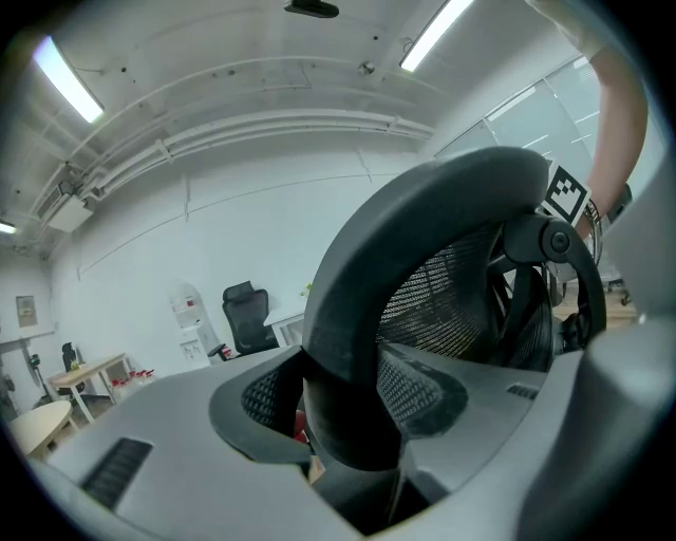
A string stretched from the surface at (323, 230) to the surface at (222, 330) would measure 178 cm.
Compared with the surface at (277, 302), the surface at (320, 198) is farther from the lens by 32 cm.
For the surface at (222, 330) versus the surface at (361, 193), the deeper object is the surface at (361, 193).
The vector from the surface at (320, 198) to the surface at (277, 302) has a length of 151 cm.
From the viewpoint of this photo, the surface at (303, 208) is 205 cm away.
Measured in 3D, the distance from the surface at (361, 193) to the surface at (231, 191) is 187 cm.
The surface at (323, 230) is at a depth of 209 cm.
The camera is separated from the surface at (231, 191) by 180 cm.
